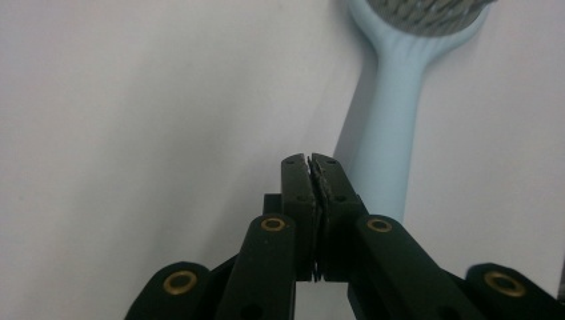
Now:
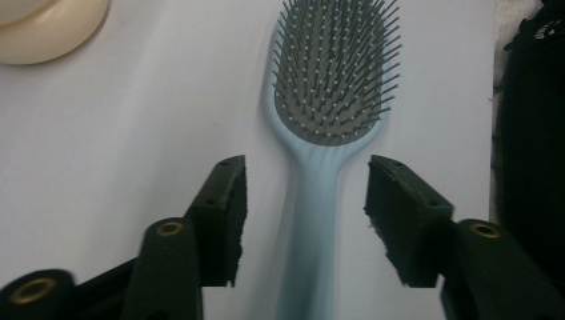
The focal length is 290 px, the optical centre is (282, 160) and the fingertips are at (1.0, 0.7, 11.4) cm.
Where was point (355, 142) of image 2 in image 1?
[450, 35]
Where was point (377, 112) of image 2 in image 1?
[483, 2]
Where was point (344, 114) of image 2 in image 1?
[442, 0]
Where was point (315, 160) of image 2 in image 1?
[400, 51]
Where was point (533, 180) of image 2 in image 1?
out of view
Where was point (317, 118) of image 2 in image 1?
[411, 1]
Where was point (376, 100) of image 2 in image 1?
out of view
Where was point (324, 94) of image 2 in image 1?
out of view
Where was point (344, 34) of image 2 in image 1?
out of view
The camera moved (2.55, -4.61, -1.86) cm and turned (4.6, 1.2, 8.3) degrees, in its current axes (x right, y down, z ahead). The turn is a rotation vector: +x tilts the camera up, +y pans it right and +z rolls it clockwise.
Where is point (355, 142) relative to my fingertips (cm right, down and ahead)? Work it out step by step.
In image 1: (450, 35)
Lens distortion: small
Corrected for the turn = (450, 35) rotated by (-4.6, -1.2, -8.3) degrees = (419, 42)
Disparity in y = 42 - 142 = -100 px
Pixels from centre = 42 - 160 = -118 px
Depth = (focal length * move down - pixels from centre * move ahead) / disparity = (290 * (-4.61) - (-118) * (-1.86)) / (-100) = (-1336.9 - 219.48) / (-100) = -1556.38 / (-100) = 15.6 cm
Right of the camera = (x - centre x) * depth / focal length = (355 - 282) * 15.6 / 290 = 3.9 cm
Down from the camera = (y - centre y) * depth / focal length = (142 - 160) * 15.6 / 290 = -1.0 cm
From the fingertips = (right, down, depth) - fingertips = (3.9, -1.0, 15.6) - (1.0, 0.7, 11.4) = (2.9, -1.7, 4.2) cm
Between the fingers? no
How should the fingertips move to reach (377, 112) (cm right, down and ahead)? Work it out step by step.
In image 1: (483, 2)
Lens distortion: small
Corrected for the turn = (483, 2) rotated by (-4.6, -1.2, -8.3) degrees = (444, 8)
Disparity in y = 8 - 112 = -104 px
Pixels from centre = 8 - 160 = -152 px
Depth = (focal length * move down - pixels from centre * move ahead) / disparity = (290 * (-4.61) - (-152) * (-1.86)) / (-104) = (-1336.9 - 282.72) / (-104) = -1619.62 / (-104) = 15.6 cm
Right of the camera = (x - centre x) * depth / focal length = (377 - 282) * 15.6 / 290 = 5.1 cm
Down from the camera = (y - centre y) * depth / focal length = (112 - 160) * 15.6 / 290 = -2.6 cm
From the fingertips = (right, down, depth) - fingertips = (5.1, -2.6, 15.6) - (1.0, 0.7, 11.4) = (4.1, -3.3, 4.2) cm
Between the fingers? no
